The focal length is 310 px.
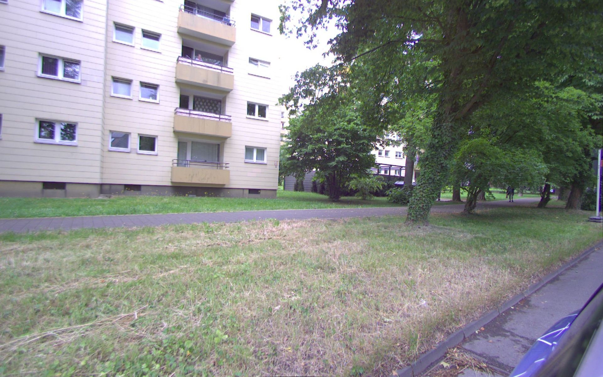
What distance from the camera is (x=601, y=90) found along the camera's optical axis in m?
12.9

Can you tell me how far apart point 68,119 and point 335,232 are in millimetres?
13206

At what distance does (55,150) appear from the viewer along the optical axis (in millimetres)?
13328

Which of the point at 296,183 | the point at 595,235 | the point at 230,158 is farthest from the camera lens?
the point at 296,183

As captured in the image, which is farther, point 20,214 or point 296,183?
point 296,183

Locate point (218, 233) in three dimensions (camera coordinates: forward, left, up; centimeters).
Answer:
(655, 165, -99)

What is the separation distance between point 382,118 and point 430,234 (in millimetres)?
4886

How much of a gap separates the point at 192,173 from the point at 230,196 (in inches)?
107

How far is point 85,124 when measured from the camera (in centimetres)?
1383

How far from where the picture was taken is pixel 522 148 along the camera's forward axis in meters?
11.6

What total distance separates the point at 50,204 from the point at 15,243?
7350mm

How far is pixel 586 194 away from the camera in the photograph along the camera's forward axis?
66.1 ft

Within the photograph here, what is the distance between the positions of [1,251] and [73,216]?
437 centimetres

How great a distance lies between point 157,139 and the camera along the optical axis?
16652 mm

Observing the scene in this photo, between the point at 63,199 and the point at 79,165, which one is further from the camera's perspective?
the point at 79,165

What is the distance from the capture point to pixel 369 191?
22.4m

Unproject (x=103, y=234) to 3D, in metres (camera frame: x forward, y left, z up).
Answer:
(5.83, 3.63, -0.89)

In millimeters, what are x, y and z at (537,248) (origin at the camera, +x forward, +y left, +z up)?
(6581, -5064, -1281)

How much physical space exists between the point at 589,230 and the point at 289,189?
21047 millimetres

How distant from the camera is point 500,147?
11168mm

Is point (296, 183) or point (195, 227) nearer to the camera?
point (195, 227)

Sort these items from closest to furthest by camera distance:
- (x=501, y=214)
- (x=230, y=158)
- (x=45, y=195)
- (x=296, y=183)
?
(x=45, y=195), (x=501, y=214), (x=230, y=158), (x=296, y=183)

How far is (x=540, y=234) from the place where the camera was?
8.26 meters
